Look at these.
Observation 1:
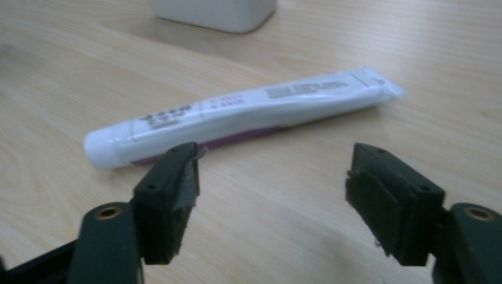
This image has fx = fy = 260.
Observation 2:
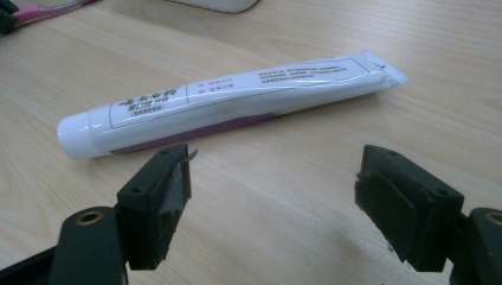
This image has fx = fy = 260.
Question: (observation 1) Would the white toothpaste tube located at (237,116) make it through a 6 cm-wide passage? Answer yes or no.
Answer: yes

